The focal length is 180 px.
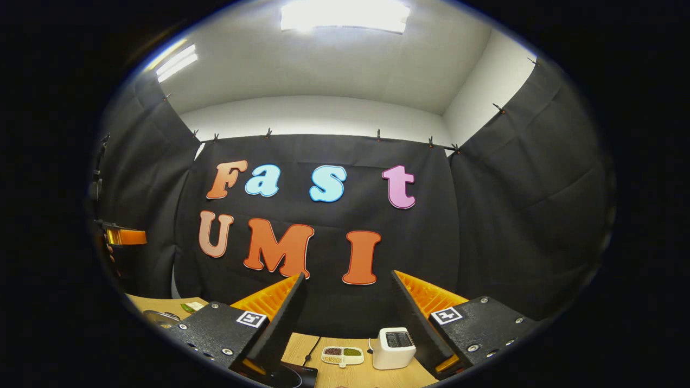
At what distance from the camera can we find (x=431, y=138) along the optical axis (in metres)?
1.191

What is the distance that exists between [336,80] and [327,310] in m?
3.159

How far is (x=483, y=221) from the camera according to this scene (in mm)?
696

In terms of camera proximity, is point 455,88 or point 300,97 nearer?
point 455,88

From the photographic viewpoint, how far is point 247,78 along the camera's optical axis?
2.009 metres

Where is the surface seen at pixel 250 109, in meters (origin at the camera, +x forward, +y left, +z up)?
(2.392, 1.646, 1.679)

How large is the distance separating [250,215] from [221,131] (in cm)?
244.0

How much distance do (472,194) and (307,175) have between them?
95.8 cm

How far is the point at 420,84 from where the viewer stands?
209.4 cm

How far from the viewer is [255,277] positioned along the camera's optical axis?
696mm

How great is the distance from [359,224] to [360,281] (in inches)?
12.22

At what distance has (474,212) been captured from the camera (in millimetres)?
772

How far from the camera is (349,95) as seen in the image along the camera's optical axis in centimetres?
263.0

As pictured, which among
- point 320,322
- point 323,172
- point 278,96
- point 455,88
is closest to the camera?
point 320,322

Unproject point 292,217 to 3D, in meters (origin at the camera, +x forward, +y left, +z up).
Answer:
(0.815, 0.252, -0.127)

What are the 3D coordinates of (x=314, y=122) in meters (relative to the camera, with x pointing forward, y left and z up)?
(2.372, 0.452, 1.199)

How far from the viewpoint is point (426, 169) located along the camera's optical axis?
100.6 cm

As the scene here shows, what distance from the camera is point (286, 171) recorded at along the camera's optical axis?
3.143ft

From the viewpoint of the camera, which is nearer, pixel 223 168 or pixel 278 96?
pixel 223 168

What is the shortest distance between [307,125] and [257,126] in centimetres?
79.6

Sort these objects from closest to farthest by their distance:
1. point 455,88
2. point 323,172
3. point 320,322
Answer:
point 320,322
point 323,172
point 455,88

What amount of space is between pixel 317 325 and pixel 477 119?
112.59 inches

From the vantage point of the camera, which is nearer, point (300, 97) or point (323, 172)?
point (323, 172)
